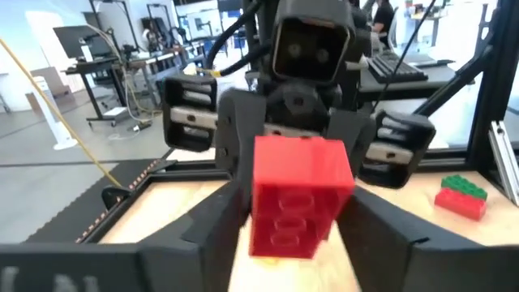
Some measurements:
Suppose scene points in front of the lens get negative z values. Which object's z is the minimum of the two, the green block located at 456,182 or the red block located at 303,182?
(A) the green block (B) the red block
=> (A) the green block
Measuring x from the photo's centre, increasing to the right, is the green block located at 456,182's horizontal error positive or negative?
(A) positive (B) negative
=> (A) positive
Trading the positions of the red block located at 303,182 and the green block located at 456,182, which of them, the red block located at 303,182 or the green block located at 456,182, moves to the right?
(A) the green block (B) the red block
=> (B) the red block
